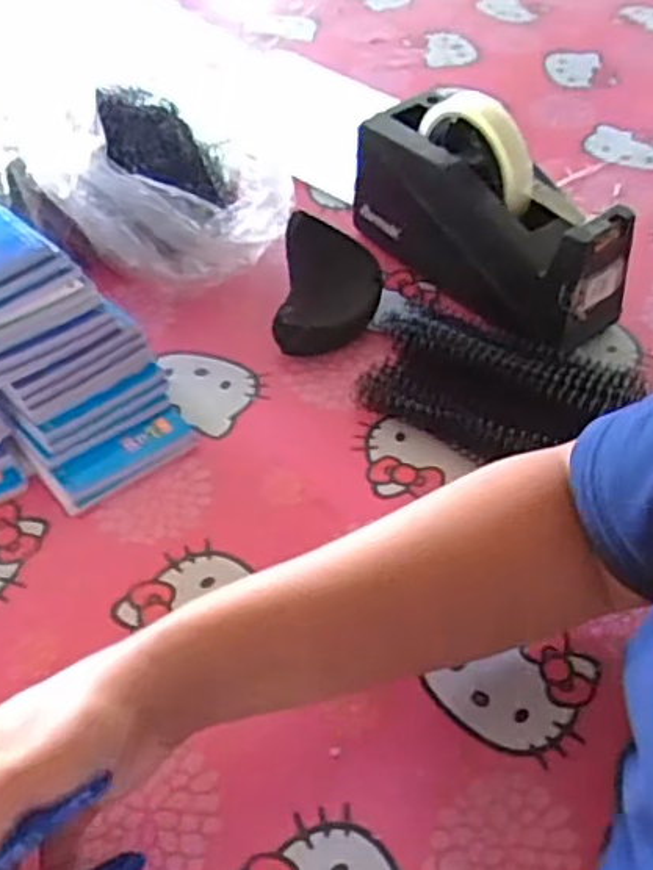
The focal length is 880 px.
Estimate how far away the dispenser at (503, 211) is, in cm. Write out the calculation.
Edge pixels: (362, 121), (621, 311)
Actual size ≈ 21.8 cm
Size in pixels = √((621 - 362)² + (311 - 121)²) = 321 px
Depth = focal length · actual size / size in pixels = 880 · 21.8 / 321 = 59.8 cm
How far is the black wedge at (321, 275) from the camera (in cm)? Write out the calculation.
Edge pixels: (302, 210), (302, 357)
Actual size ≈ 9.9 cm
Size in pixels = 357 - 210 = 147 px
Depth = focal length · actual size / size in pixels = 880 · 9.9 / 147 = 59.3 cm
